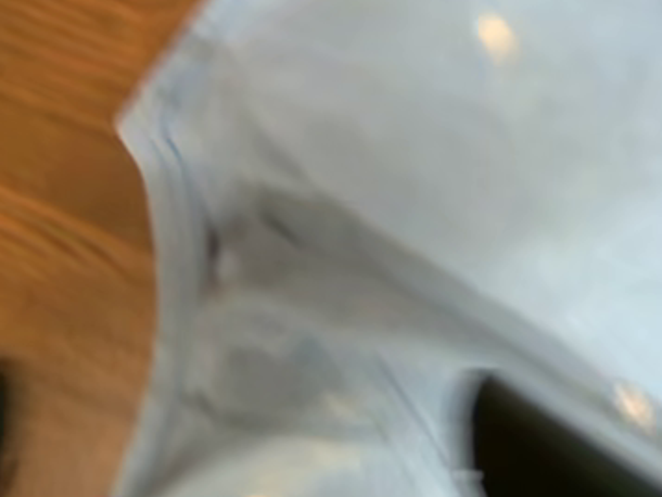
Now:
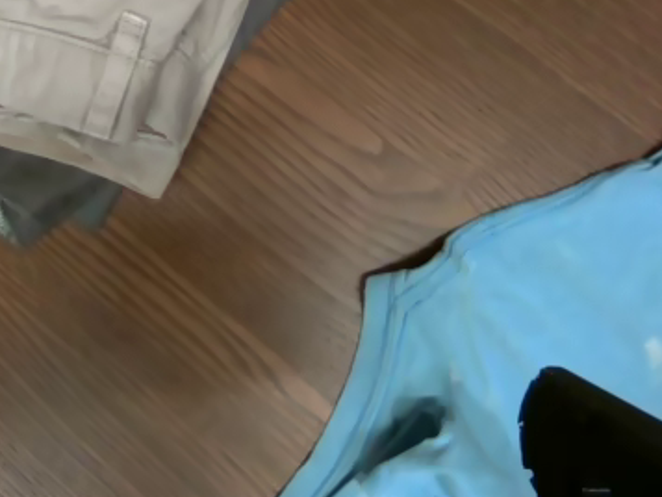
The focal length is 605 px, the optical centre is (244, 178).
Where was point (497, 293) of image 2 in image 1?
[322, 74]
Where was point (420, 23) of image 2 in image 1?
out of view
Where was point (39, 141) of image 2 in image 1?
out of view
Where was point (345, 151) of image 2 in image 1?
out of view
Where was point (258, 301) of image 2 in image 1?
[57, 174]
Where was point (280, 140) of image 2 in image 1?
out of view
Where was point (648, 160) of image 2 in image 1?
out of view
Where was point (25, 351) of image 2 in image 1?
out of view
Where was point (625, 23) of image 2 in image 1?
out of view
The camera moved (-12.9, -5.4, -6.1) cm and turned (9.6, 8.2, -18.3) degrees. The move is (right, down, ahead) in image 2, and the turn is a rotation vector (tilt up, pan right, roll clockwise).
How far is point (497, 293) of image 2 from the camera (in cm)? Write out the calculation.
Same point in image 1: (322, 74)
Lens distortion: small
Corrected for the turn = (322, 74) rotated by (-9.6, -8.2, 18.3) degrees = (248, 191)
Shift in x = 248 − 497 = -249 px
Pixels from centre = 248 − 244 = 4 px
Depth = (focal length × move right − pixels from centre × move ahead) ÷ shift = (605 × (-12.9) − 4 × (-6.1)) ÷ (-249) = (-7804.5 − (-24.4)) ÷ (-249) = -7780.1 ÷ (-249) = 31.2 cm
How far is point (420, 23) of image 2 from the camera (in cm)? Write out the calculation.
Same point in image 1: out of view, so can't triangulate
Depth ≈ 32.9 cm
